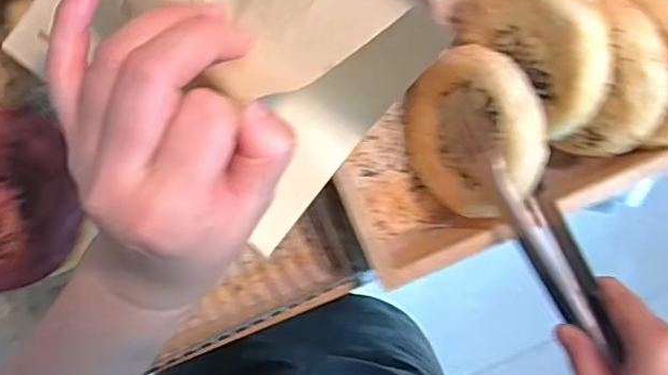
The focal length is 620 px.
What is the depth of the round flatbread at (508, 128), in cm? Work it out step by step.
Opposite edges: (475, 44), (475, 218)
Real size ~ 12.5 cm
Size in the image = 218 - 44 = 174 px
Distance from the camera = focal length * real size / size in the image = 620 * 12.5 / 174 = 44.5 cm
